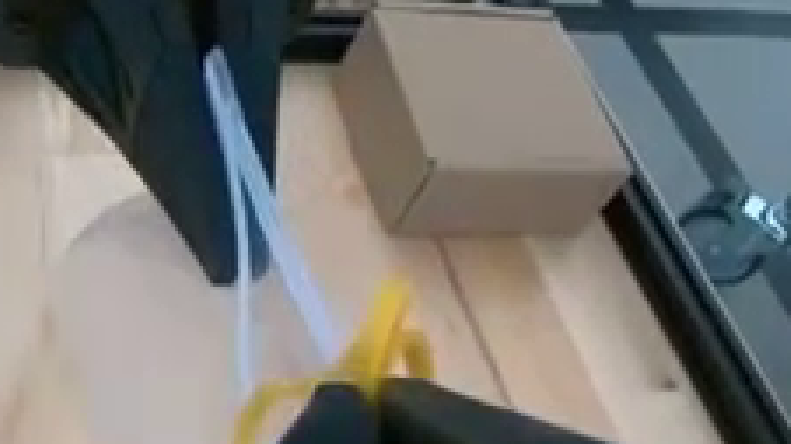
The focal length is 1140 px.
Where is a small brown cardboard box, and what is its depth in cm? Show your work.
Location: (484, 141)
Edges: (344, 120), (607, 120)
Apparent size = 607 - 344 = 263 px
Physical size ≈ 12.4 cm
Distance from the camera = focal length × physical size / apparent size = 1140 × 12.4 / 263 = 53.7 cm
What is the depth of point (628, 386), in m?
0.51
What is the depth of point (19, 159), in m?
0.50
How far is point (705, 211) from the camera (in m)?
1.57
